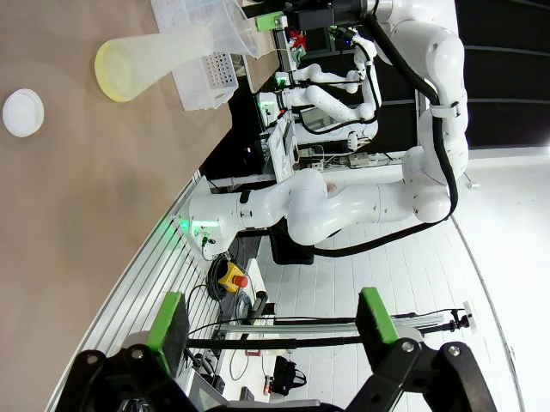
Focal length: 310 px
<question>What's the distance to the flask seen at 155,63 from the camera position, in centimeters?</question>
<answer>36.4cm.</answer>
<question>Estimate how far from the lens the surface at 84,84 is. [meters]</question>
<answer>0.343m.</answer>
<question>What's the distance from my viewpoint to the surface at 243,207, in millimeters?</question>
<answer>854mm.</answer>
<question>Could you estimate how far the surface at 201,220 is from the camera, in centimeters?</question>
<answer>86.7cm.</answer>
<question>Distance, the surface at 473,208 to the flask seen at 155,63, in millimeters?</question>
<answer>4245mm.</answer>
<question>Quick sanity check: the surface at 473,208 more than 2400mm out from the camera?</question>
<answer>Yes.</answer>
